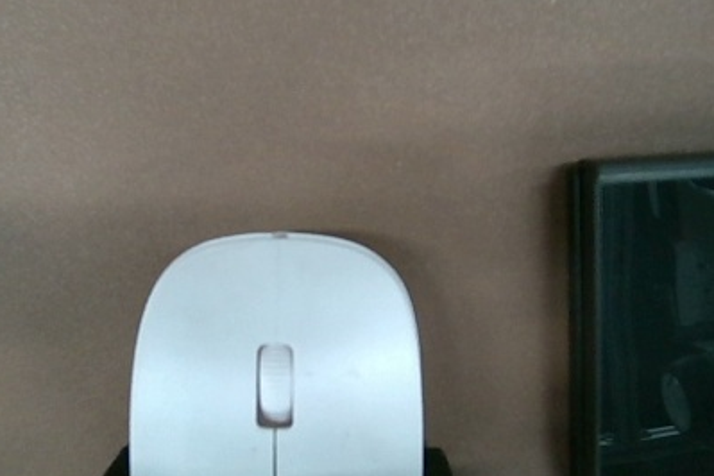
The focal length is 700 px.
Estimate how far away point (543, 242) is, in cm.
14.7
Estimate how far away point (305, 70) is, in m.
0.142
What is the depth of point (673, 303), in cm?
13.5
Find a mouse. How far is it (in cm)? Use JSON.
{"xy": [278, 391], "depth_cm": 13.2}
